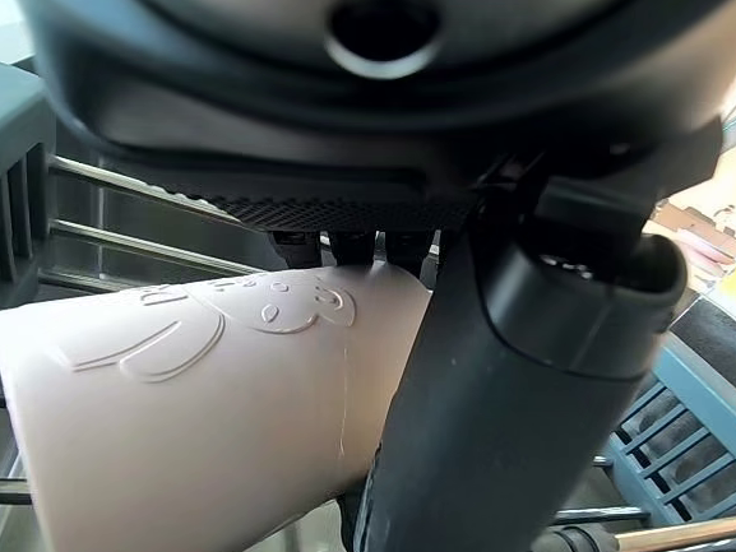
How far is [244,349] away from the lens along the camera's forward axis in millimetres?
86

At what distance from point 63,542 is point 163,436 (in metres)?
0.020

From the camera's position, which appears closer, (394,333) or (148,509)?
(148,509)

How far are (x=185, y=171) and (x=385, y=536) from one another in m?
0.072

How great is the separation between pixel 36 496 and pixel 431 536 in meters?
0.067

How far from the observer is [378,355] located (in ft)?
0.320

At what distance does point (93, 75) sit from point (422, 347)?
55 millimetres

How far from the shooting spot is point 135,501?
0.218 feet

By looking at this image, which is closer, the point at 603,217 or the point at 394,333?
the point at 603,217

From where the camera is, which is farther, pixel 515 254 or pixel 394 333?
pixel 394 333

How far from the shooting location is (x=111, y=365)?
78mm

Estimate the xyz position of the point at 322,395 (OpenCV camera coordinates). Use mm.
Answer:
(-11, 28, 87)

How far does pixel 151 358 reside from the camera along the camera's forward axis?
81mm

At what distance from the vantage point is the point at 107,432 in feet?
0.229

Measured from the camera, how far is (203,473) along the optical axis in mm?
72

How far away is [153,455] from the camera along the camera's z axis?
0.070 meters

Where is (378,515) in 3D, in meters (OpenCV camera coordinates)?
(0.002, 0.047, 0.072)
